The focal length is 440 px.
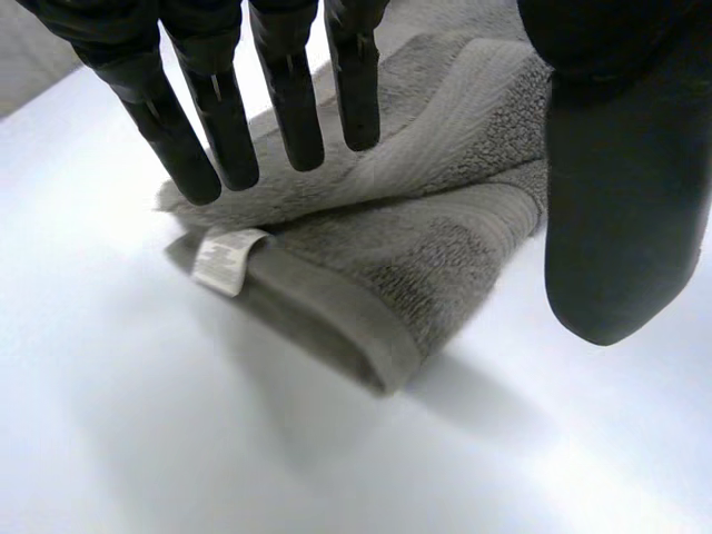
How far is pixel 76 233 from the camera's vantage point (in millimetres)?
373

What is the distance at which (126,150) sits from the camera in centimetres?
42.3

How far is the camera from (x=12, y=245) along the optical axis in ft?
1.246

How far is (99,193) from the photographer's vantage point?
39.5cm

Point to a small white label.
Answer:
(225,259)

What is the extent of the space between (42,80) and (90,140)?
157 mm

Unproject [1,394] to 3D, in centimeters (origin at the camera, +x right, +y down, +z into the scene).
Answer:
(-24.5, 8.5, 29.8)

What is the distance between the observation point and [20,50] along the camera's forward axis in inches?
19.46

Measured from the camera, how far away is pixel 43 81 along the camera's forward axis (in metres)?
0.520

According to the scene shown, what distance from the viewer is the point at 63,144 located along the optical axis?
0.452 m

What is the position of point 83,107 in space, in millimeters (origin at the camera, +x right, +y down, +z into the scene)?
(-306, -183, 485)

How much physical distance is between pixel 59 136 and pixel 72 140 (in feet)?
0.077

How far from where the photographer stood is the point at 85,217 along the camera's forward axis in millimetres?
381
